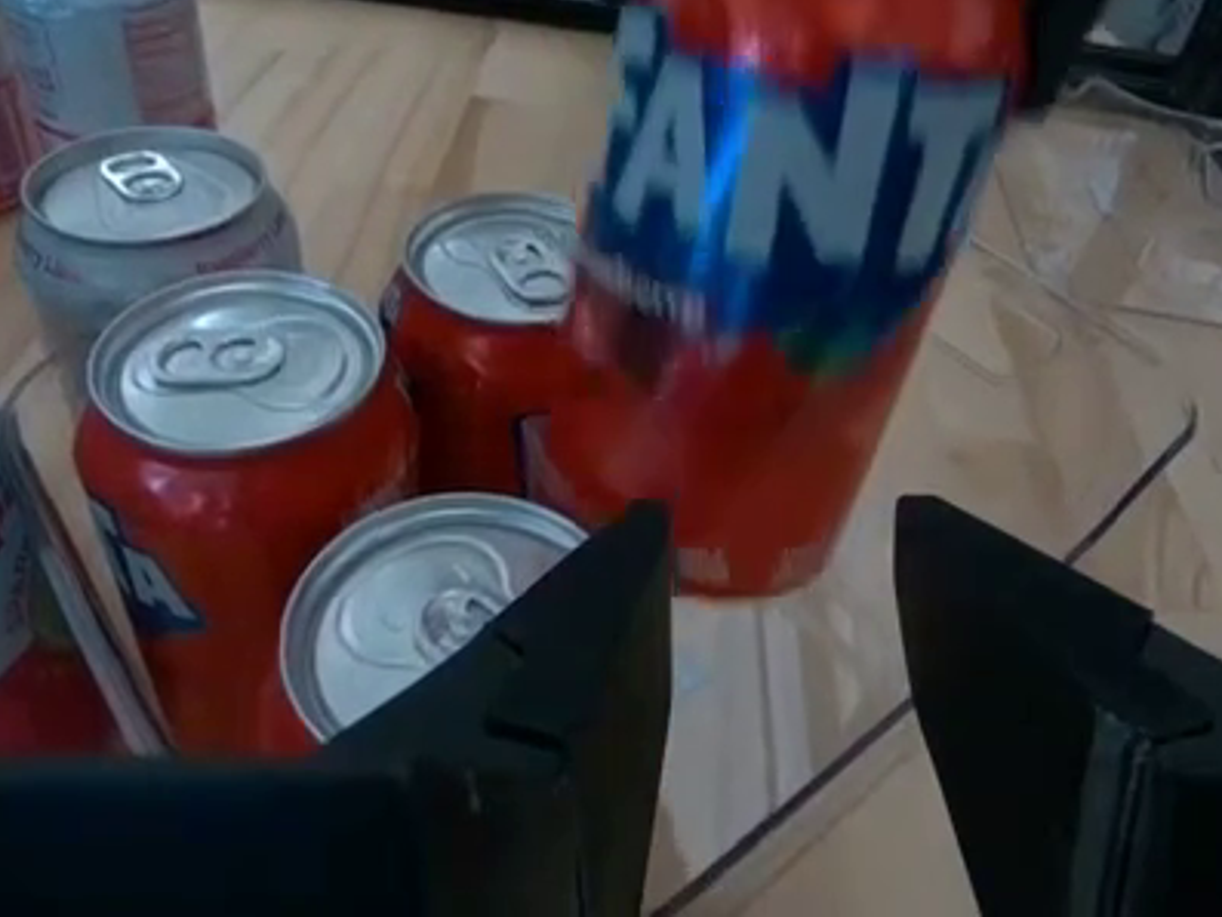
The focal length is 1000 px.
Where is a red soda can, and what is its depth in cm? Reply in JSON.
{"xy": [820, 29], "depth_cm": 13.1}
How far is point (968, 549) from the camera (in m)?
0.089
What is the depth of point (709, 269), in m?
0.149
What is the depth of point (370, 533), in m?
0.164
